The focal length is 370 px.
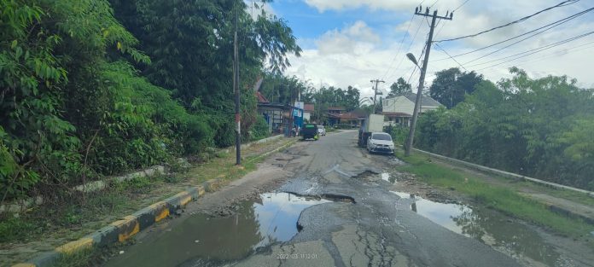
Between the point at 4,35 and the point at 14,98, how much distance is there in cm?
90

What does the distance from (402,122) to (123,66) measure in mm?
56977

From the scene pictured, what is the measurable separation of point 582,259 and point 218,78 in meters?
13.7

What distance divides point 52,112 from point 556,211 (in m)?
11.1

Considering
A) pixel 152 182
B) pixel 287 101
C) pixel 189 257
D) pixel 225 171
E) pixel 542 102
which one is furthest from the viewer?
pixel 287 101

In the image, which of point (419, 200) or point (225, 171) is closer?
point (419, 200)

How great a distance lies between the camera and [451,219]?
773 centimetres

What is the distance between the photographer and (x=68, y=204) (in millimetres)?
6105

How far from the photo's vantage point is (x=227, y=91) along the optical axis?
1702cm

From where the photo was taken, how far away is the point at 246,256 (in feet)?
16.2

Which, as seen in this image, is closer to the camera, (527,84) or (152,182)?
(152,182)

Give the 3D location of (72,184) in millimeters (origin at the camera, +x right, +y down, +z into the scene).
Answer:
(-4030, 918, 6543)

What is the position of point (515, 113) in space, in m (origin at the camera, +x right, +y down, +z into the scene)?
(9.33, -0.87, 15.56)

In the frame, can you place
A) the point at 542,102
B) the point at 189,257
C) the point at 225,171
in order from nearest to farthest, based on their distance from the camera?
the point at 189,257, the point at 225,171, the point at 542,102

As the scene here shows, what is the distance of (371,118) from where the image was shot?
108 feet

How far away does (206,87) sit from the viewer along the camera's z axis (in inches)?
630

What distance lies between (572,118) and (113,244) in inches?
601

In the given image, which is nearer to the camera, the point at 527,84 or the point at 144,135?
the point at 144,135

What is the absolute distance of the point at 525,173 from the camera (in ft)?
49.5

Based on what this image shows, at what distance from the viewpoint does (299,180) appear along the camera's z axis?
1196cm

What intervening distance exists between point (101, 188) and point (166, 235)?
2.39 meters

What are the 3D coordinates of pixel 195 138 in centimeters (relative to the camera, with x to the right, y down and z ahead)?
(-396, 20, 1428)

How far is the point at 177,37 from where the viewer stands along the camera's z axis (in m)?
14.1
